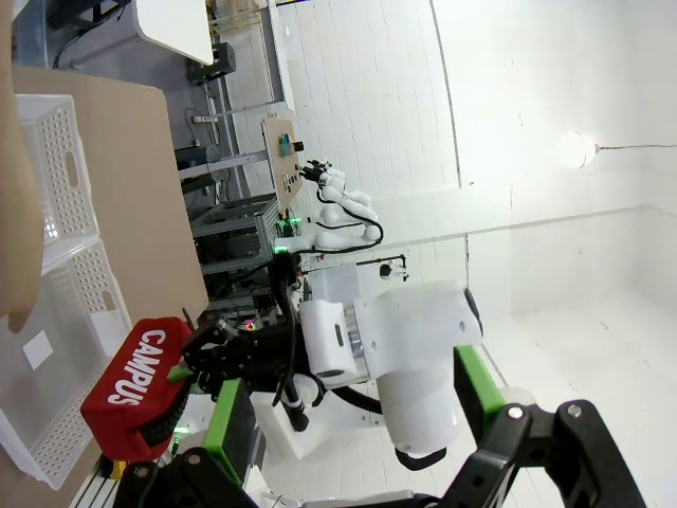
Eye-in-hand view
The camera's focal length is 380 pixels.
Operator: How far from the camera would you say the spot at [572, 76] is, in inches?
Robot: 135.1 inches
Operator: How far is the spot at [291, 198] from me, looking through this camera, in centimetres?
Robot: 264.2 centimetres
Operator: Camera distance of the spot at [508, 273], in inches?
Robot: 170.9 inches
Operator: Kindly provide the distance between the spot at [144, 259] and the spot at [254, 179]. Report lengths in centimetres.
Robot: 354.1 centimetres
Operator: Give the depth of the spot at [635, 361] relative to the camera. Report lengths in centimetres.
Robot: 301.5 centimetres
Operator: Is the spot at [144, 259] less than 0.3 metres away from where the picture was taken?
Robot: no
